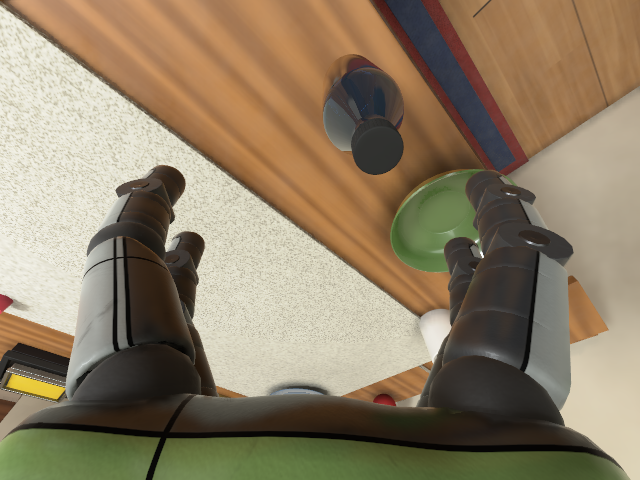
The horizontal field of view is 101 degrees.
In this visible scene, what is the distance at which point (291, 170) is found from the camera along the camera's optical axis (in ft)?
1.31

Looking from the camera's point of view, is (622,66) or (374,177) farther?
(622,66)

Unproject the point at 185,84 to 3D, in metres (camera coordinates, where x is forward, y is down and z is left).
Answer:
(0.328, -0.193, 0.167)

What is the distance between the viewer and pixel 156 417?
0.03 metres

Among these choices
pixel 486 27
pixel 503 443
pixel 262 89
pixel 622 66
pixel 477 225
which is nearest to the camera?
pixel 503 443

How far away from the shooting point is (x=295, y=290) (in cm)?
55.2

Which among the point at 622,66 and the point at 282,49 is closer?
the point at 282,49

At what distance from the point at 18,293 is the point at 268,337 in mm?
545

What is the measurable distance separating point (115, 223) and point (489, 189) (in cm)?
12.7

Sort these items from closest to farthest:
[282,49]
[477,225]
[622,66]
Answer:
[477,225]
[282,49]
[622,66]

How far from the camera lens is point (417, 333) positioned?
0.65 metres

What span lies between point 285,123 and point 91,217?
367 mm

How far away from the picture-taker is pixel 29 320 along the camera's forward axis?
632 mm

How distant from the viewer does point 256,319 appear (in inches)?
24.34

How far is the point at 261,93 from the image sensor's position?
13.14 inches

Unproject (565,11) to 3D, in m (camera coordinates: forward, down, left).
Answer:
(0.859, -0.744, -0.799)

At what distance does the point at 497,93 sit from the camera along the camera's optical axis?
100.9cm

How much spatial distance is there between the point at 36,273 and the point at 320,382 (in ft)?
2.44

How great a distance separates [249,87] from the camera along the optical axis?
33.0cm

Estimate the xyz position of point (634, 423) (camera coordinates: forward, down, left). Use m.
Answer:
(0.582, 0.404, -0.693)

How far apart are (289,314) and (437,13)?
1.04m

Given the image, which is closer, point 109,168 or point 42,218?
point 109,168

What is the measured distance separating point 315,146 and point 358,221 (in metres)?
0.15
